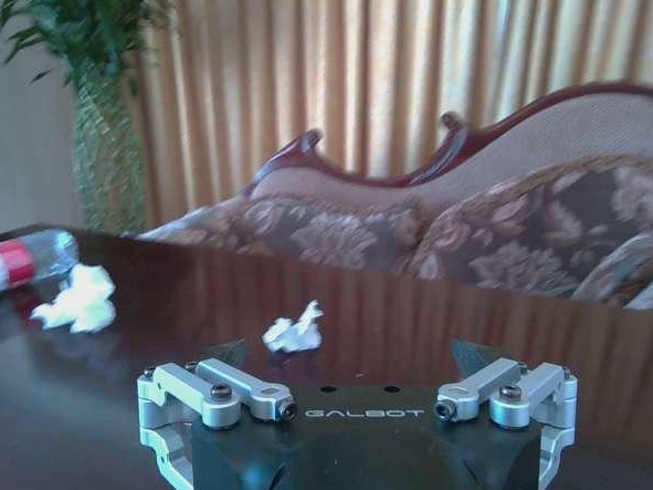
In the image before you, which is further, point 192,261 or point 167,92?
point 167,92

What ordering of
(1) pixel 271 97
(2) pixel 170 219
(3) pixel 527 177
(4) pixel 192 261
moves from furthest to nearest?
(2) pixel 170 219, (1) pixel 271 97, (3) pixel 527 177, (4) pixel 192 261

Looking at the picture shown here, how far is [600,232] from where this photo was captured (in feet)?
4.137

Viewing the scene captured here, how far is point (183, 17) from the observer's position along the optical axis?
2421 millimetres

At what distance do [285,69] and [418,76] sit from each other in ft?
2.365

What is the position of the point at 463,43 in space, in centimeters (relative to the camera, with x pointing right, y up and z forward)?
(62.6, 92.0, 196.7)

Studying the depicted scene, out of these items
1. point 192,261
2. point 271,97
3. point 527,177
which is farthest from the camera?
point 271,97

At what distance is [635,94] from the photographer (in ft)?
4.560

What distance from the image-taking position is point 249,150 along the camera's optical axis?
2587 mm

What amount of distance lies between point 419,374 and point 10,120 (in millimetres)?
2865

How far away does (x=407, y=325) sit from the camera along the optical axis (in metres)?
0.468

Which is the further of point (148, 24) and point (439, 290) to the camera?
point (148, 24)

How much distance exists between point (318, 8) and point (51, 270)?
80.17 inches

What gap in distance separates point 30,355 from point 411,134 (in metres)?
2.037

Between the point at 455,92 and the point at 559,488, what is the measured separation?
2.024 m

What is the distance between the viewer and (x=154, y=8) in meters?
2.049

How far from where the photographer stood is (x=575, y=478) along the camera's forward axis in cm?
28.4

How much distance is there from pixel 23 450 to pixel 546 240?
136.2cm

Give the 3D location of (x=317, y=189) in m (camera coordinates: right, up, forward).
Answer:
(-0.037, 0.227, 1.787)

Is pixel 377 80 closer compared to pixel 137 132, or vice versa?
pixel 377 80

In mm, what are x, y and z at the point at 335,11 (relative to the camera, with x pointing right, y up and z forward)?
(44, 1163, 2151)

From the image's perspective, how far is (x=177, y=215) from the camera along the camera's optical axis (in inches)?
111.96

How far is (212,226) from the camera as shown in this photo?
1627 millimetres
